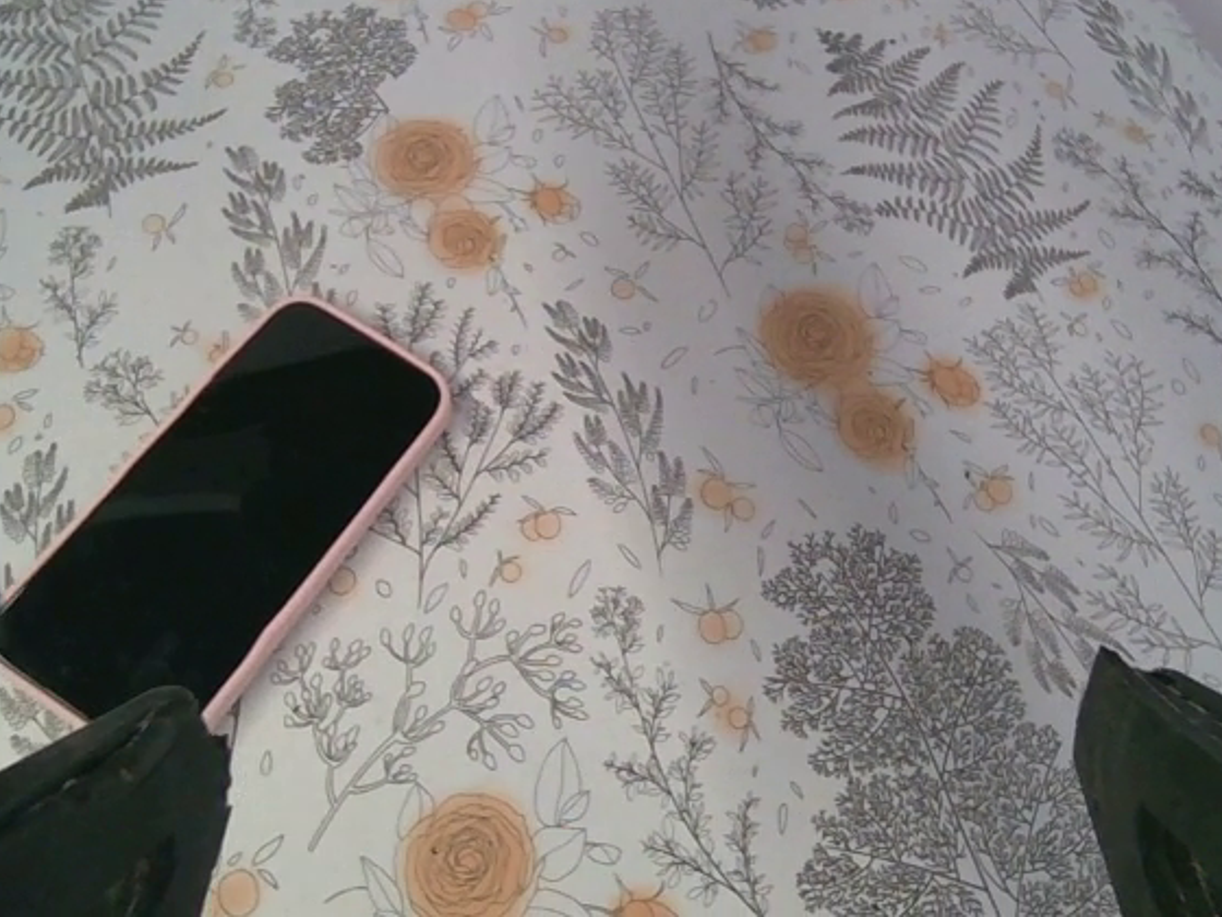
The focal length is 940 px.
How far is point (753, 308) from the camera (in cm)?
36.9
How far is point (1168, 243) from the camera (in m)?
0.408
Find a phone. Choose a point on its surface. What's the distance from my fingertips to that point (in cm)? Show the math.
Where the fingertips would meet: at (670, 735), depth: about 9.5 cm
Phone: at (162, 599), depth: about 28.7 cm
Ahead = object depth - fingertip depth = 28.7 - 9.5 = 19.2 cm
Right of the fingertips: about -15.3 cm
Down from the fingertips: about 2.7 cm
Distance = sqrt(ahead^2 + right^2 + down^2) = sqrt(19.2^2 + (-15.3)^2 + 2.7^2) = 24.7 cm
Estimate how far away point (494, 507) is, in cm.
32.3
